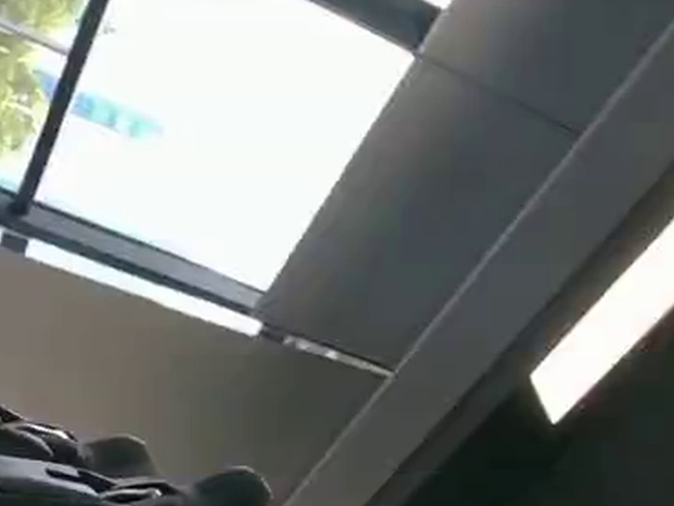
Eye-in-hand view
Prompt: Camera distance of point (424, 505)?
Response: 3.99 m

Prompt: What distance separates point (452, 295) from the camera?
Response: 3.74 m

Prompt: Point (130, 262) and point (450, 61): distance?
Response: 1.58 m

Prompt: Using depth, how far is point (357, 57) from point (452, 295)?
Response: 1.18 m

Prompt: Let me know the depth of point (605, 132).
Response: 3.27 m

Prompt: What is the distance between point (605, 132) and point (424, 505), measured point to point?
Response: 1.98 m

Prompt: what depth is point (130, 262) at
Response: 3.45 m

